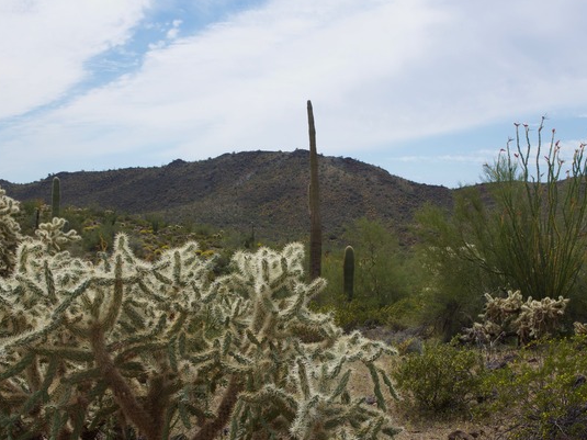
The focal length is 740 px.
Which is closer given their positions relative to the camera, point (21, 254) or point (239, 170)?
point (21, 254)

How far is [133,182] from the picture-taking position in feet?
210

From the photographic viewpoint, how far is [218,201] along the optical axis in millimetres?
53533

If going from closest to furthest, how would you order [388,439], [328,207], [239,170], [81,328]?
[81,328]
[388,439]
[328,207]
[239,170]

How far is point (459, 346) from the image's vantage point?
11.6 metres

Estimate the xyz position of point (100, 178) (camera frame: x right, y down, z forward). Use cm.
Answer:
(-1701, -366, 6663)

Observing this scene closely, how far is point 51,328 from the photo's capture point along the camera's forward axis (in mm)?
3133

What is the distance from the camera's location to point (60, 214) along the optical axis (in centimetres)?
2938

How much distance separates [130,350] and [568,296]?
10.6 meters

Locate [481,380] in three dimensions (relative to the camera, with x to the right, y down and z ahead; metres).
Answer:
(2.06, 1.76, 7.97)

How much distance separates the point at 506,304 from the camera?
10838 mm

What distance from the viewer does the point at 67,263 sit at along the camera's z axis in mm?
4438

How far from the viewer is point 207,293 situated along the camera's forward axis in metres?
3.54

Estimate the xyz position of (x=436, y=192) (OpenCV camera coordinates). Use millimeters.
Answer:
(11036, -2123, 56805)

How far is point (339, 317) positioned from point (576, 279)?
474 cm

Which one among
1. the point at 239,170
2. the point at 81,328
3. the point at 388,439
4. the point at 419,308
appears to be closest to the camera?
the point at 81,328

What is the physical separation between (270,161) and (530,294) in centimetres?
4977

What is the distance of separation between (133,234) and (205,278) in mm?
28312

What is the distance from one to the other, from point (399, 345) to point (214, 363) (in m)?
7.75

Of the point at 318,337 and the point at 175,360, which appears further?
the point at 318,337

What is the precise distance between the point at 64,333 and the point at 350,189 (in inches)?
1960

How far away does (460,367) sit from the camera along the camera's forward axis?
26.5 feet

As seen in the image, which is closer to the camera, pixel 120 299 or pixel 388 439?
pixel 120 299
